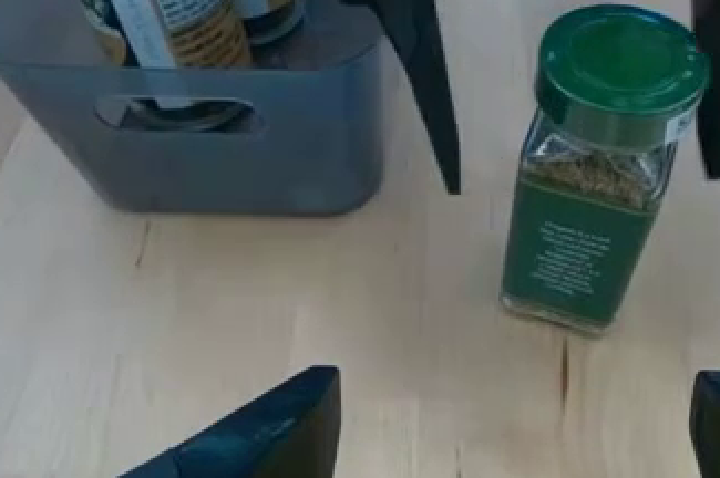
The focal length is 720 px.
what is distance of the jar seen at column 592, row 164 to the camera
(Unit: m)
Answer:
It's 0.187 meters away.
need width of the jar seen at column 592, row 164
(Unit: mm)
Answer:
Roughly 39 millimeters.
